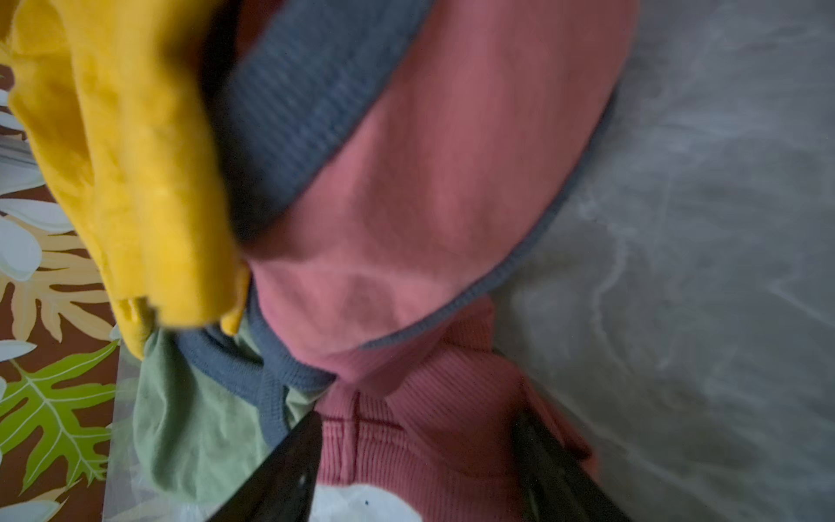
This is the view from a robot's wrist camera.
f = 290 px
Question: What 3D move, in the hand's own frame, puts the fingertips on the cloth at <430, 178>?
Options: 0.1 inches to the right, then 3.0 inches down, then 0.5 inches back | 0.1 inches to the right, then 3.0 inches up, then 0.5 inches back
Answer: 0.1 inches to the right, then 3.0 inches up, then 0.5 inches back

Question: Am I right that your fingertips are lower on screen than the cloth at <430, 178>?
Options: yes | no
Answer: yes

